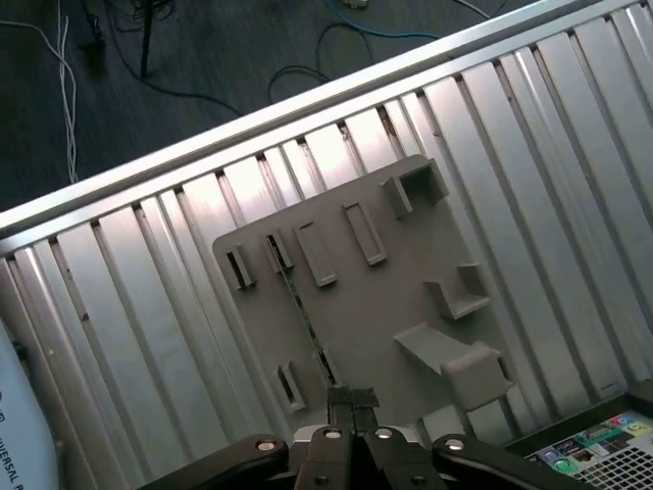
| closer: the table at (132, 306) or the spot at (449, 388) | spot at (449, 388) |
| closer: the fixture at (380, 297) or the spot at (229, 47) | fixture at (380, 297) |
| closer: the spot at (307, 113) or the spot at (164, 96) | spot at (307, 113) |
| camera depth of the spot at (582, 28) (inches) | 15 |
